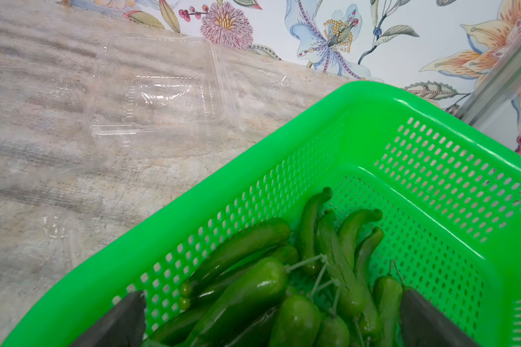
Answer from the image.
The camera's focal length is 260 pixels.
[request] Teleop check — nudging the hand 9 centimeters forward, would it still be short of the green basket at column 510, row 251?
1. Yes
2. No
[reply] 1
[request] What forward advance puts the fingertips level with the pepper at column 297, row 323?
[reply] 2.2 centimeters
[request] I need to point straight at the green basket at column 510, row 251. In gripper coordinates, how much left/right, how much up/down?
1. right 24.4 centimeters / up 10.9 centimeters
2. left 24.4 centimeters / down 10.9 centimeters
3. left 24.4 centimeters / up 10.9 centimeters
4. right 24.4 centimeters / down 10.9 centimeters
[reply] 4
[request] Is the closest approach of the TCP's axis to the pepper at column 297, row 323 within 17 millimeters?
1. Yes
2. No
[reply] 2
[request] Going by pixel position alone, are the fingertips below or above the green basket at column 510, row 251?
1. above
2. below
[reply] 2
